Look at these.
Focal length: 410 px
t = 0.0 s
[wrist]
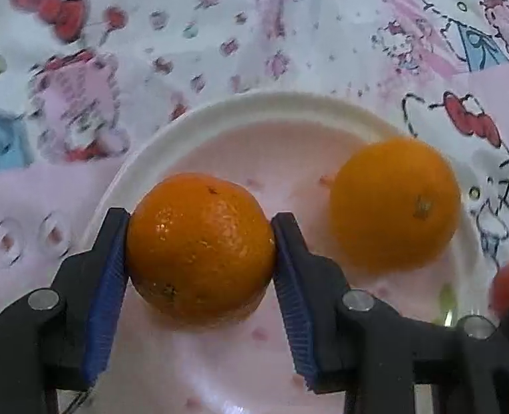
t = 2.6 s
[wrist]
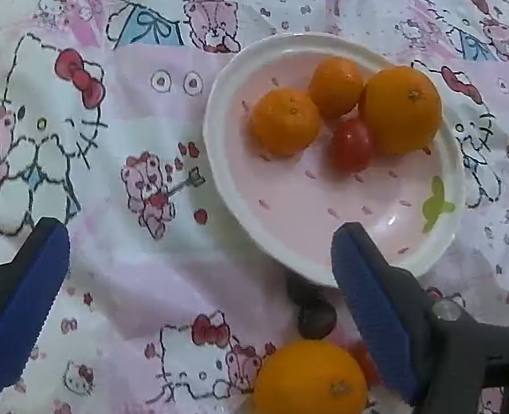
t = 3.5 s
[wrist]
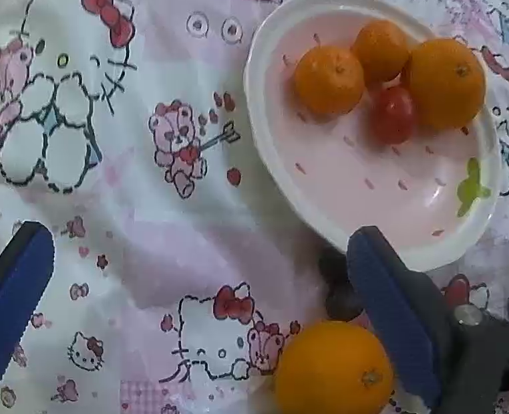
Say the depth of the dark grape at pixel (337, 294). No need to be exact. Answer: 22 centimeters
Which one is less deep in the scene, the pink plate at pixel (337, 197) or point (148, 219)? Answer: point (148, 219)
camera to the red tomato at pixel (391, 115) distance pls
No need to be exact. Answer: 25 centimeters
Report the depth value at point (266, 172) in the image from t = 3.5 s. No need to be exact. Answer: 23 centimeters
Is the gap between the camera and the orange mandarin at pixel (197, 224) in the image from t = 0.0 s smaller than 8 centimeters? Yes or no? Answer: no
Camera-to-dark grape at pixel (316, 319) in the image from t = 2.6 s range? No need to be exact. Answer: 24 centimeters
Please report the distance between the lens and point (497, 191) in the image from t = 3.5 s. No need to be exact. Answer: 26 centimeters
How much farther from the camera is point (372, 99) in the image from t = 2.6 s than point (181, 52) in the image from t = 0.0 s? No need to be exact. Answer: 9 centimeters
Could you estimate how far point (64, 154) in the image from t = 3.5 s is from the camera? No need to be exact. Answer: 18 centimeters
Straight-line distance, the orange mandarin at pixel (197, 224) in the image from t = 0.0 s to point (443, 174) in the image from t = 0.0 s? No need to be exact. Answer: 12 centimeters
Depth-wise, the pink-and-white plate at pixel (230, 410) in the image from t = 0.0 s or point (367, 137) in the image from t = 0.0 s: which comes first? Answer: the pink-and-white plate at pixel (230, 410) in the image from t = 0.0 s
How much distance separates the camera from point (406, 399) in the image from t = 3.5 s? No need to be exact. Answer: 23 centimeters
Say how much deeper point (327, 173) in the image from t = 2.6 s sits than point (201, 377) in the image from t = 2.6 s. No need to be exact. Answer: 7 centimeters
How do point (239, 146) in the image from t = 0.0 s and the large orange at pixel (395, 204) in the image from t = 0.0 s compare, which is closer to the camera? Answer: the large orange at pixel (395, 204) in the image from t = 0.0 s
